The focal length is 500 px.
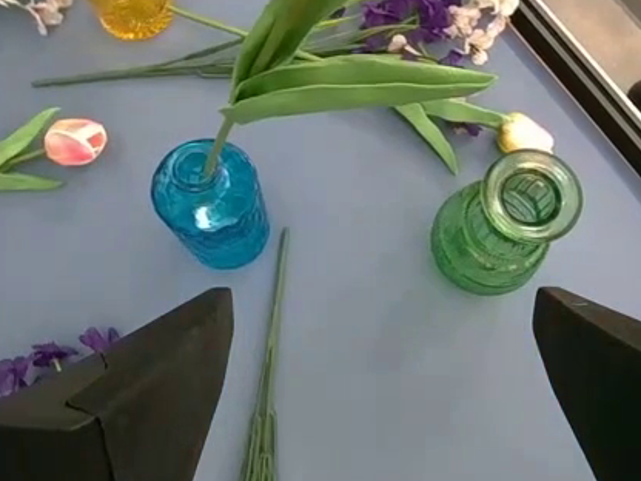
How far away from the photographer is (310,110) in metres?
0.187

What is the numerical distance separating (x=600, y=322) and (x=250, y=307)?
0.969ft

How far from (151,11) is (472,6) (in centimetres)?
26.0

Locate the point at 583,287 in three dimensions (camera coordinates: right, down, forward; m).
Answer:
(0.196, 0.035, 0.362)

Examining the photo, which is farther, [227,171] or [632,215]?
[632,215]

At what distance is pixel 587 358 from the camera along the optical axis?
0.084 meters

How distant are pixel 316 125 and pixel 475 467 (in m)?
0.275

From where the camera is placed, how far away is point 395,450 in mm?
330

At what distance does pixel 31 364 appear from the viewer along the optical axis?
0.326 meters

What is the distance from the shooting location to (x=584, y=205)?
0.383m

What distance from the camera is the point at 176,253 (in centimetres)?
37.1

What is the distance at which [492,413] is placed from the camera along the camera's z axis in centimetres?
33.7

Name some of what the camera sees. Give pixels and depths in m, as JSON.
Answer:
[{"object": "green vase", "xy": [509, 225], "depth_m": 0.242}]

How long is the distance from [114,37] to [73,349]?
257mm

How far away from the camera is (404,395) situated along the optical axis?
1.119ft

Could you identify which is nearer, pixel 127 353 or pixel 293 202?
pixel 127 353

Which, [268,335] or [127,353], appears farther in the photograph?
[268,335]

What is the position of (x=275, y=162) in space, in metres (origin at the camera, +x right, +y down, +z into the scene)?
(-0.035, -0.061, 0.393)
